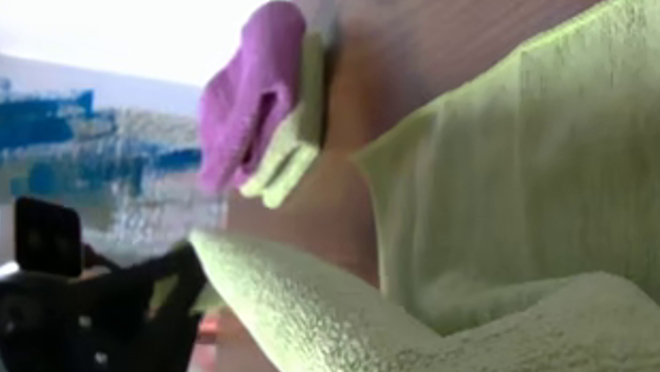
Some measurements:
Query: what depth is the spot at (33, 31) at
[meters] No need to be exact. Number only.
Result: 1.10
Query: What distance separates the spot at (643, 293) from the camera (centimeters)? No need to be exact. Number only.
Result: 17
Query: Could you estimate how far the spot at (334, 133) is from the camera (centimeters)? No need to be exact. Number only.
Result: 52
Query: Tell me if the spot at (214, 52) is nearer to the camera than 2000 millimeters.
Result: Yes
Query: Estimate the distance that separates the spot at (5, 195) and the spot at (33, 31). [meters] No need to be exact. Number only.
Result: 0.27
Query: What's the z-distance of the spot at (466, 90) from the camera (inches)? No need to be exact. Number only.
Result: 12
